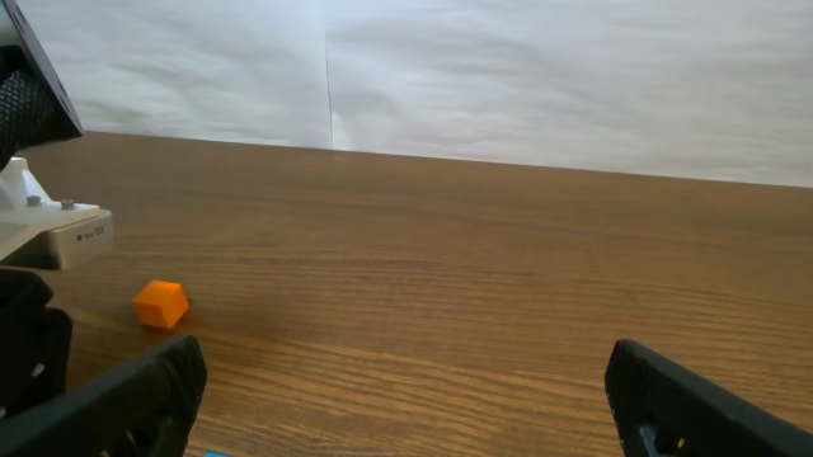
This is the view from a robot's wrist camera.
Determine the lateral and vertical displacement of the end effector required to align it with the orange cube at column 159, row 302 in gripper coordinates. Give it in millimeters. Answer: The gripper should go 200 mm left and 132 mm down.
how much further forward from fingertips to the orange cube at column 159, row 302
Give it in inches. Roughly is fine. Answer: Around 7 in forward.
